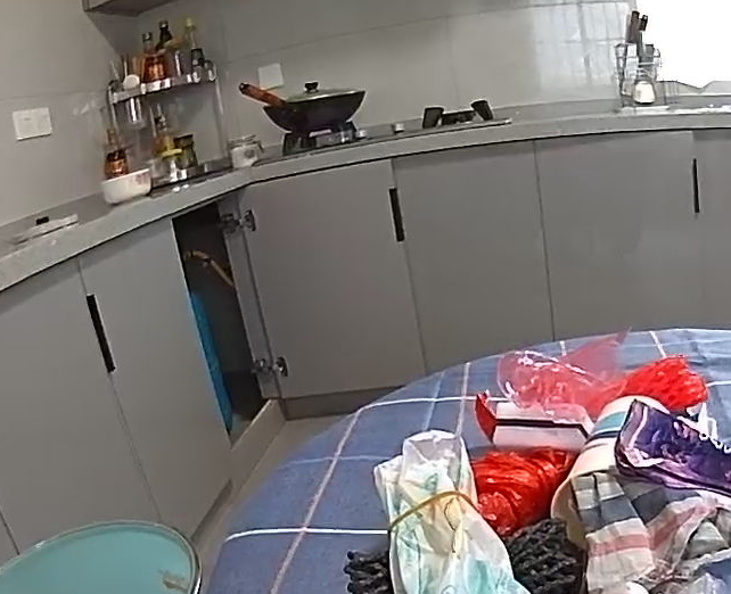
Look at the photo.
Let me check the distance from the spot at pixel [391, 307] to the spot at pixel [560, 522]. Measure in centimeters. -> 170
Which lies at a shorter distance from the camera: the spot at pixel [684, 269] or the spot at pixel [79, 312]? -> spot at pixel [79, 312]
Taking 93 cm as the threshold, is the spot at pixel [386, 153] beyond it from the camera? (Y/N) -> Y.
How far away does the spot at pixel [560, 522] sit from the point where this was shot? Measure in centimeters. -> 34
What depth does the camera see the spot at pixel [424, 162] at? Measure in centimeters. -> 190
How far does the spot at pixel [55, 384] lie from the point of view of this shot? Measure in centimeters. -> 112
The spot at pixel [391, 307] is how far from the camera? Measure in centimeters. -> 203
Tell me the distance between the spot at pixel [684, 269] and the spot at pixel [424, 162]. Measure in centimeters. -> 78
